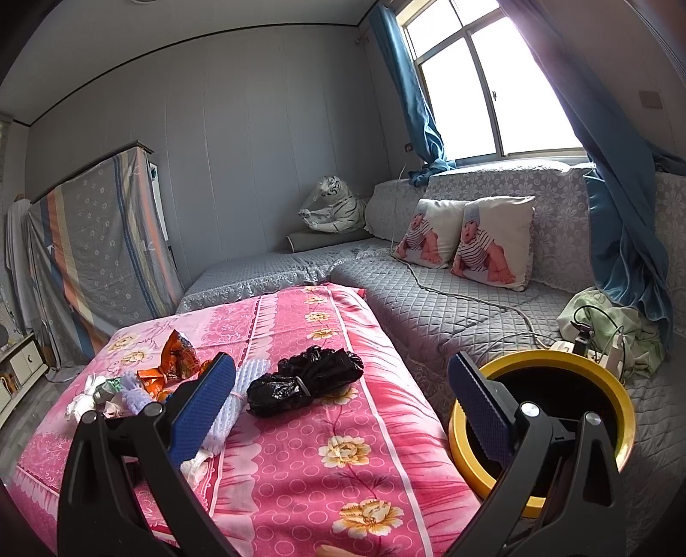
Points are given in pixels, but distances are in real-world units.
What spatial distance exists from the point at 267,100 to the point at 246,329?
243.5 cm

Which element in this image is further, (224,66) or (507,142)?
(224,66)

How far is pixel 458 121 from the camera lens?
5.392 ft

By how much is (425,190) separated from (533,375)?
1.57 meters

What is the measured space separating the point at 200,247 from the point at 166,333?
189.1cm

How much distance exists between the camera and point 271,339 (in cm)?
46.9

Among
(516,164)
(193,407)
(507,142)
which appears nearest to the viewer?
(193,407)

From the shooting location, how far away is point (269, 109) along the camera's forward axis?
2080 mm

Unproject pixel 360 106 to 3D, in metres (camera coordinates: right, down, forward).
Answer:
(0.183, -1.801, 2.332)

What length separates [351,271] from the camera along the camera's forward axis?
1.33 m

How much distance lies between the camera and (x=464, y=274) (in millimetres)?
1025

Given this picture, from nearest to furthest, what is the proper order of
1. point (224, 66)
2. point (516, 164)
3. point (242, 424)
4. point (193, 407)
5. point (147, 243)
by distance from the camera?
point (193, 407) < point (242, 424) < point (516, 164) < point (147, 243) < point (224, 66)

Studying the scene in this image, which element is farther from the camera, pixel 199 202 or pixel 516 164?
pixel 199 202

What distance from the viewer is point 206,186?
207.2 cm

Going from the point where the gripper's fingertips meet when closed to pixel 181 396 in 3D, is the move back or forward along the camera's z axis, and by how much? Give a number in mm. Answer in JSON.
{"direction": "back", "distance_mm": 58}

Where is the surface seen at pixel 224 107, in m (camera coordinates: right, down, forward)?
(-1.133, -1.633, 1.933)

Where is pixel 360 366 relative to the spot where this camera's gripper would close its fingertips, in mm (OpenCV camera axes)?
(20, 72, 184)

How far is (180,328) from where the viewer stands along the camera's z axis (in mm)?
572

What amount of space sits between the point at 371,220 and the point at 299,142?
1029 millimetres

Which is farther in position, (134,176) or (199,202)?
(199,202)

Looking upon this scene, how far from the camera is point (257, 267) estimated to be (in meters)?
1.82

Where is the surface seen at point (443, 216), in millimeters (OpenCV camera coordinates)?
(508, -314, 1233)

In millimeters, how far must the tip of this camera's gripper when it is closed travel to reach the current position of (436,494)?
166

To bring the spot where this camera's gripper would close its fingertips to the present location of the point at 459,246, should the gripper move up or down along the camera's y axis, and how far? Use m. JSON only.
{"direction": "up", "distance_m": 0.185}

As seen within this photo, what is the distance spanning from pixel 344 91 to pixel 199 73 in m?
1.55

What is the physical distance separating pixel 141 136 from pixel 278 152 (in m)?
1.46

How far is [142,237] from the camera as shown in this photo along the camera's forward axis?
1526 millimetres
